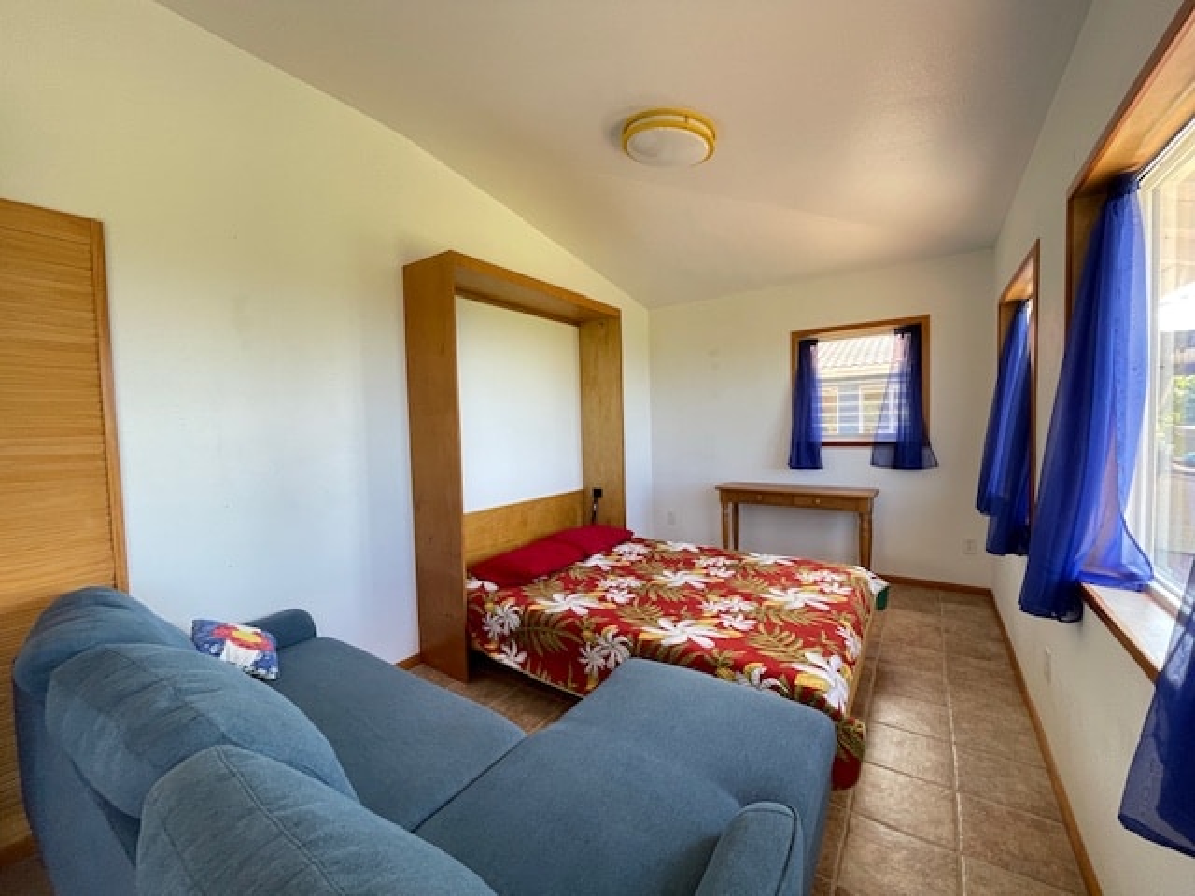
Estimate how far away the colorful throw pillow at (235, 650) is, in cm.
168.7
